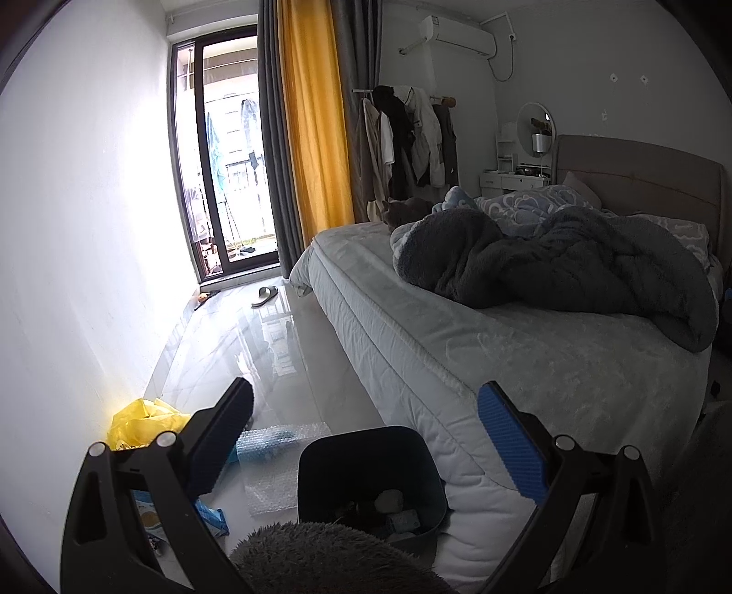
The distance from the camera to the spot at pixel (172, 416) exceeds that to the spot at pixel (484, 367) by 32.7cm.
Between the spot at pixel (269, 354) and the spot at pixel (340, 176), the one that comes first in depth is the spot at pixel (269, 354).
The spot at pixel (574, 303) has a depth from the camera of 44.6cm.
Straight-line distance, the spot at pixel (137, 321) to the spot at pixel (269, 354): 65.4cm.
